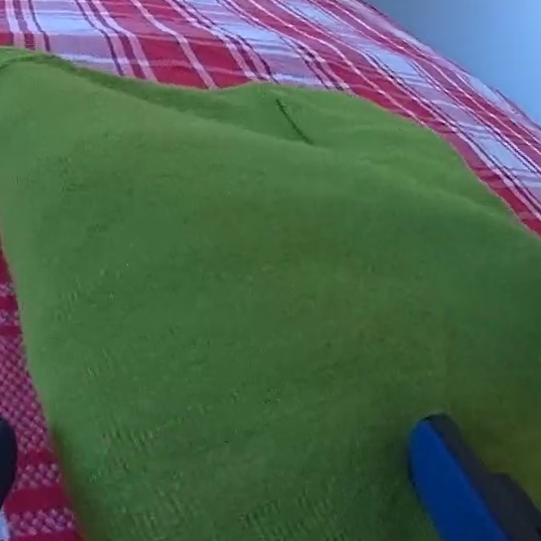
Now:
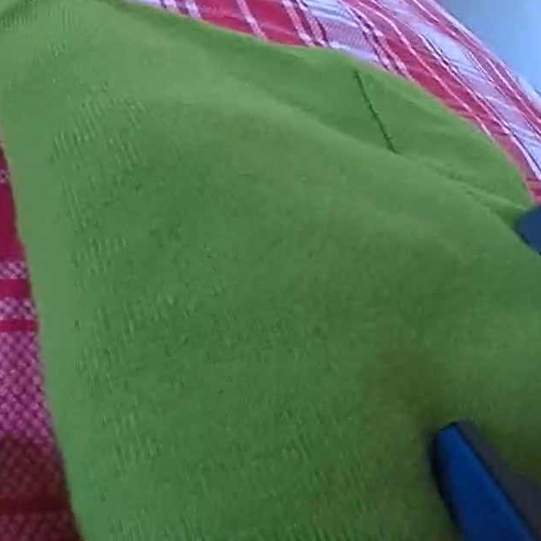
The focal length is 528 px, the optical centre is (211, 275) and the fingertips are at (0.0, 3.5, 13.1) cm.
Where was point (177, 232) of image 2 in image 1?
[148, 256]
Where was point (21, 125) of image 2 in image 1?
[1, 179]
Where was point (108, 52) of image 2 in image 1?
[70, 112]
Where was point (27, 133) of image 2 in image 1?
[8, 185]
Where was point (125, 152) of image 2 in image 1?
[94, 194]
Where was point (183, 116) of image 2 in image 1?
[144, 160]
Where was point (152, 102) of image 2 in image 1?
[115, 150]
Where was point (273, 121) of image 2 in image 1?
[227, 155]
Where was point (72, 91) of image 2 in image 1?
[42, 148]
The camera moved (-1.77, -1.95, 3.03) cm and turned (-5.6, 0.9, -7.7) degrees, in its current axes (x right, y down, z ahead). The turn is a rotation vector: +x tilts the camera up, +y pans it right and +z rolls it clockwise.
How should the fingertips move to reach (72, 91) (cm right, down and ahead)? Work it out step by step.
In image 1: (42, 148)
Lens distortion: too large to triangulate
Depth ≈ 14.1 cm
Right of the camera ≈ -4.0 cm
Down from the camera ≈ -5.3 cm
Offset = (right, down, depth) − fingertips = (-4.0, -5.3, 14.1) − (0.0, 3.5, 13.1) = (-4.0, -8.8, 1.0) cm
If I closed now, would that point be between the fingertips? no
